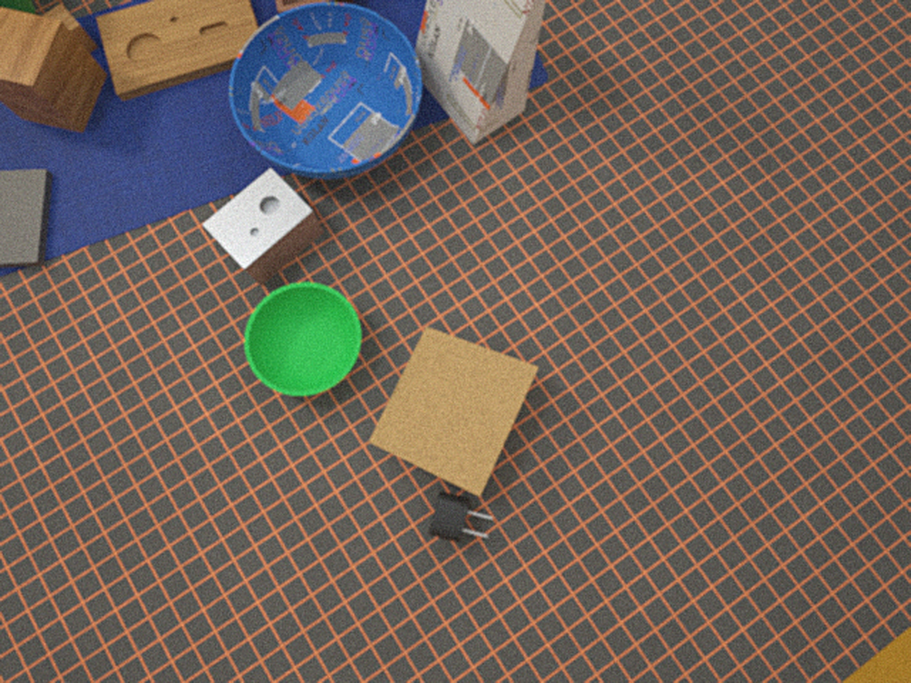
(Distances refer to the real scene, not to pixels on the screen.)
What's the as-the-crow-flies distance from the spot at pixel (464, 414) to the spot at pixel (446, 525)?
3.1 inches
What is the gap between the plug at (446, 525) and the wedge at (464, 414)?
0.2 inches
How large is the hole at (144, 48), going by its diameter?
1.2 inches
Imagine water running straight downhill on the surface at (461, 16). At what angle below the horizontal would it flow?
72 degrees
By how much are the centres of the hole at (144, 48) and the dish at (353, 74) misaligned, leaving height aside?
6.8 inches
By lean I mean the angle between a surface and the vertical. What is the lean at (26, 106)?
0 degrees
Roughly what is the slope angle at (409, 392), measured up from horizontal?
23 degrees
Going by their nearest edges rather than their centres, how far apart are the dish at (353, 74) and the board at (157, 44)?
0.8 inches
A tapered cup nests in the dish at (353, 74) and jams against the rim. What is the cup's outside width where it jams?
5.7 inches
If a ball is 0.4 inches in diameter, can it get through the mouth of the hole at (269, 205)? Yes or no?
Yes
